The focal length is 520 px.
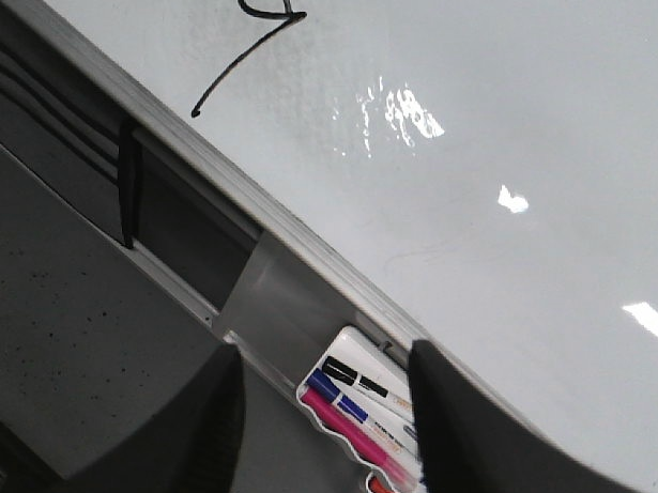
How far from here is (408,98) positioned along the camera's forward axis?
30.7 cm

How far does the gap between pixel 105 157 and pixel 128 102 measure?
195 mm

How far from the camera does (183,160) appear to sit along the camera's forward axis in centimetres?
35.8

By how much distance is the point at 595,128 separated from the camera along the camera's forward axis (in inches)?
11.28

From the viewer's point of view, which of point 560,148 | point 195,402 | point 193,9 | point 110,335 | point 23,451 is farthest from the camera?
point 110,335

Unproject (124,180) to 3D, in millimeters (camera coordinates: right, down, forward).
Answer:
(-211, -69, 542)

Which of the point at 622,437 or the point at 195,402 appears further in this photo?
the point at 622,437

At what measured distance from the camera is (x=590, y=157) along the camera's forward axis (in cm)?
29.1

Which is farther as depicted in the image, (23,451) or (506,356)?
(23,451)

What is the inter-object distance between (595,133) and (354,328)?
267mm

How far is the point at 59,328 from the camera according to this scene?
3.429 ft

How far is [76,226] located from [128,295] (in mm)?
190

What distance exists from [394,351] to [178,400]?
40.2 centimetres

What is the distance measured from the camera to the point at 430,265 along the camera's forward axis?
332 millimetres

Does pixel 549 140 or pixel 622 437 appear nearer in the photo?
pixel 549 140

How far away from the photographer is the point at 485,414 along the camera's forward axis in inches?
3.19

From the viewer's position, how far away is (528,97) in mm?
291

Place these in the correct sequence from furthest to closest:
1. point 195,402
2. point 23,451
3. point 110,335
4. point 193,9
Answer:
point 110,335 > point 23,451 > point 193,9 > point 195,402

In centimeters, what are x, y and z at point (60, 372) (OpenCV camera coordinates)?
(-51.3, 24.1, 101.6)

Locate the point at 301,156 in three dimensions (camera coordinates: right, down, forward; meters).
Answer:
(-0.018, -0.057, 0.334)

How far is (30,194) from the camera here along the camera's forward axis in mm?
1123

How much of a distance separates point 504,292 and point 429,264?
48 millimetres

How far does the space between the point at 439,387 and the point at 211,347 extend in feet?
3.567
